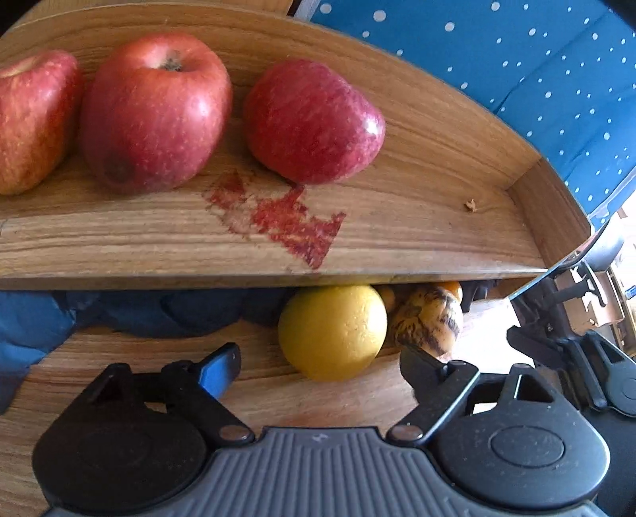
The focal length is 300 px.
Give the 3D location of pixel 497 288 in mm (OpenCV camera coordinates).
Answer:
(204, 14, 294)

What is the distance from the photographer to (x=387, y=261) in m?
0.146

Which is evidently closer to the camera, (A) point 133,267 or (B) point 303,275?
(A) point 133,267

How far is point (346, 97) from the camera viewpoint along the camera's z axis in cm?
10.4

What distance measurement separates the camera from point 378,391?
7.14 inches

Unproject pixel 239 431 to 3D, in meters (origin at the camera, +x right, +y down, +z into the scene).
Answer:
(-0.019, 0.037, 0.062)

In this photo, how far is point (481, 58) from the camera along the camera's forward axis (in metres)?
0.143

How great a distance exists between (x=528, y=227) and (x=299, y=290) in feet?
0.890

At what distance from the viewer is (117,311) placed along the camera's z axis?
0.120 m

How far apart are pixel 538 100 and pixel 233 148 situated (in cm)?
27.5

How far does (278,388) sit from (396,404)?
0.082 meters

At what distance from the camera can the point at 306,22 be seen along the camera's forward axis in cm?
11.1

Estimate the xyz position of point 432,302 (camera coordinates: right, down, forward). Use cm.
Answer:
(7.2, 1.7, 17.8)

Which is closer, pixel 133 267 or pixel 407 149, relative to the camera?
pixel 133 267

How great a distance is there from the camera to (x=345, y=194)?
15.6 centimetres

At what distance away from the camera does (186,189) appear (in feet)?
0.382

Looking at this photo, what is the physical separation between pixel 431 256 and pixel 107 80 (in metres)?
0.179

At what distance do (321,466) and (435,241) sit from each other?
0.152m

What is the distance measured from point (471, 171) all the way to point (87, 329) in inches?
12.69

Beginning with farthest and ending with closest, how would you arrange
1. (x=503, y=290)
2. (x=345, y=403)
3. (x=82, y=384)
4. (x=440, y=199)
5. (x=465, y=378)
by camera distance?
1. (x=503, y=290)
2. (x=440, y=199)
3. (x=345, y=403)
4. (x=82, y=384)
5. (x=465, y=378)

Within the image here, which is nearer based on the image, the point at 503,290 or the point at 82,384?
the point at 82,384

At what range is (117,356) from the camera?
128 mm

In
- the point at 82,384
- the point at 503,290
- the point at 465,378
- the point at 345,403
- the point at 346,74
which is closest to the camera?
the point at 465,378
